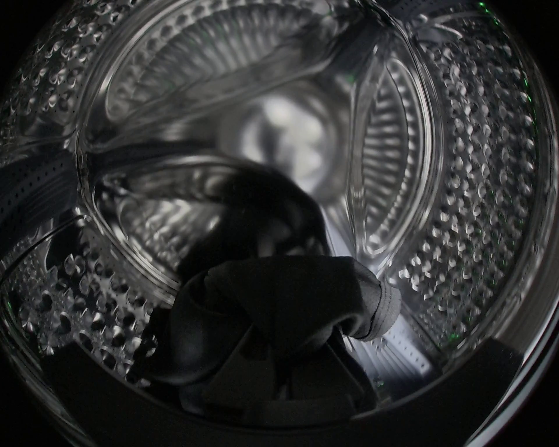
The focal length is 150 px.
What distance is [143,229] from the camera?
0.443 feet

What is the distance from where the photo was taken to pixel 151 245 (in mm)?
139

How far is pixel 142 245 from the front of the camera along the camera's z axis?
0.136 m

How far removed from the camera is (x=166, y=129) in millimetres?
96
